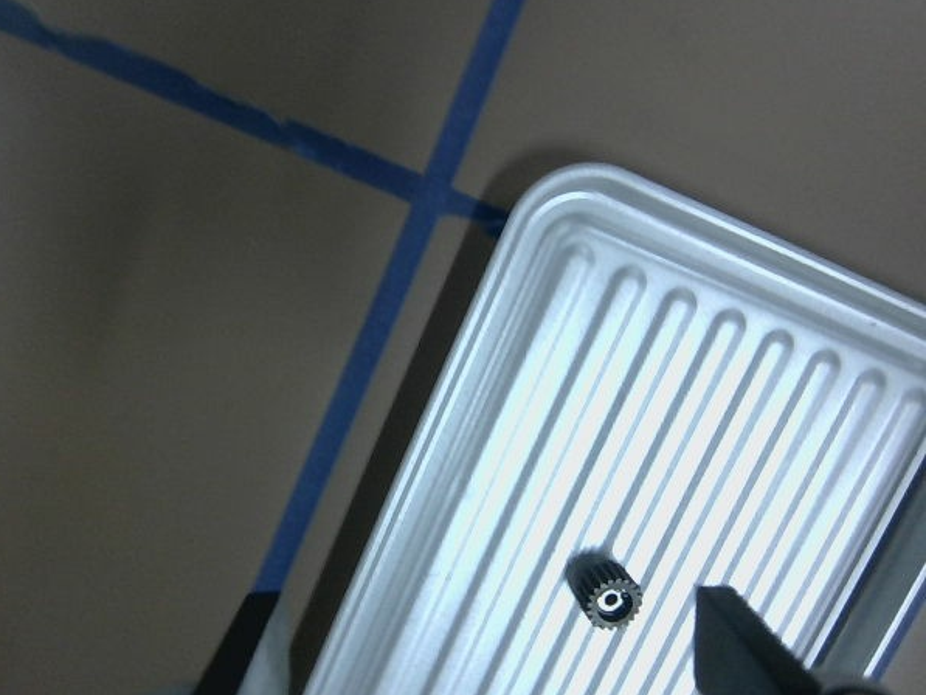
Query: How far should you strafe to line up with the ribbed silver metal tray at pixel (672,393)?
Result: 7.4 cm right
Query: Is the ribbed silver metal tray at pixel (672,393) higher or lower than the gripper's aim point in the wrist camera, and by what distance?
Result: 3.1 cm up
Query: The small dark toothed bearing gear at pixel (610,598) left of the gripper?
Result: No
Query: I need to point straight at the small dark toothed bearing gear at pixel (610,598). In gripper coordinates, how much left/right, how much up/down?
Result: 5.3 cm right; 4.4 cm down
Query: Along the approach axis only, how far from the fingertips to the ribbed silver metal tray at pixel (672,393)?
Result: 10.2 cm
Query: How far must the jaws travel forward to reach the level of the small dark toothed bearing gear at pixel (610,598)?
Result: 10.0 cm
